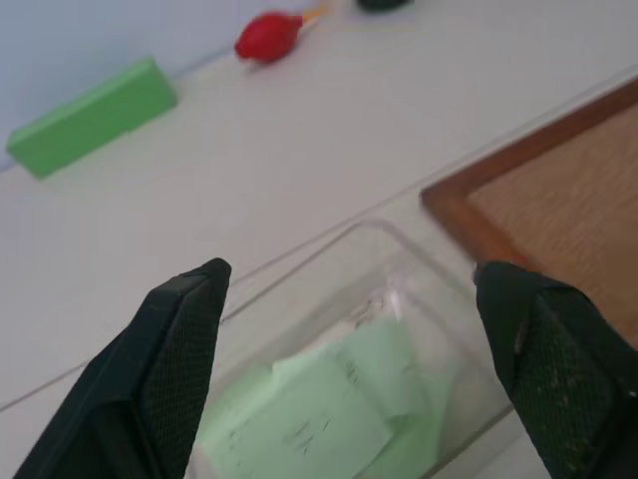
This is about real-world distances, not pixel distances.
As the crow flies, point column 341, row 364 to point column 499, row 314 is 4.6 inches.
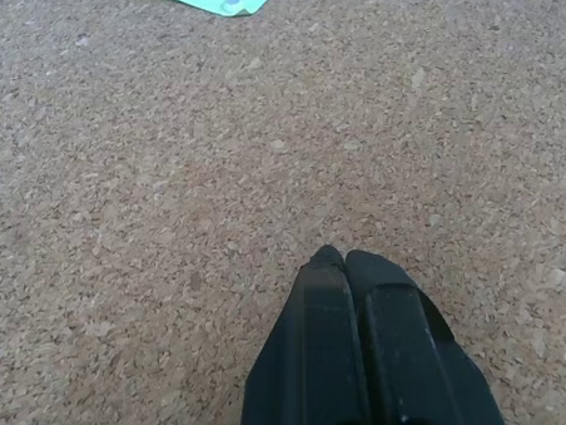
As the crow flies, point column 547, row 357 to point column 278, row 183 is 2.8 inches.
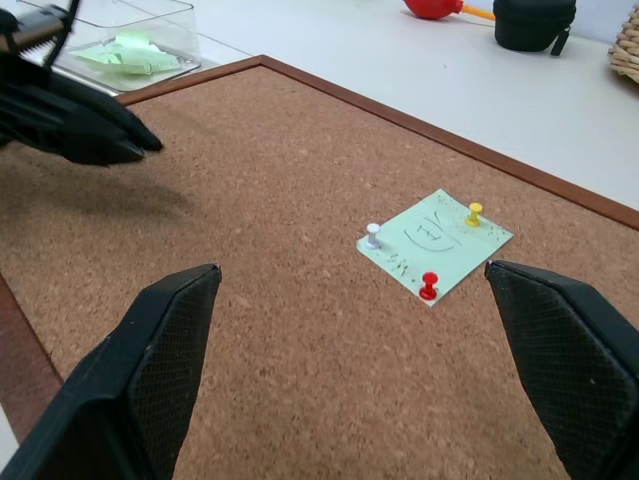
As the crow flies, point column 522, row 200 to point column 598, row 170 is 4.1 inches.
